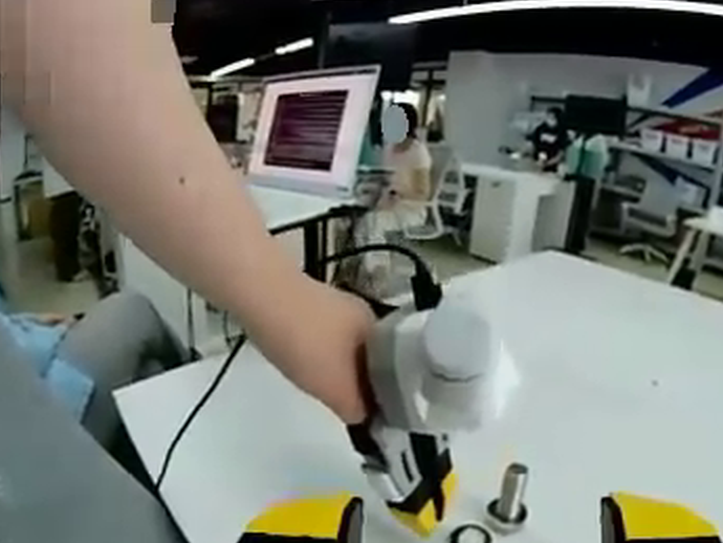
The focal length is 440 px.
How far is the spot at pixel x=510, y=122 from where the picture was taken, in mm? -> around 5670 millimeters
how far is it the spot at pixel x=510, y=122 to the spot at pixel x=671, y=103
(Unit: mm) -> around 2236 millimeters
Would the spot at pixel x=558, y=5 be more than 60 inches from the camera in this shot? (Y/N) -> Y
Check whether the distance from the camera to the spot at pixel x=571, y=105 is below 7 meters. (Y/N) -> Y
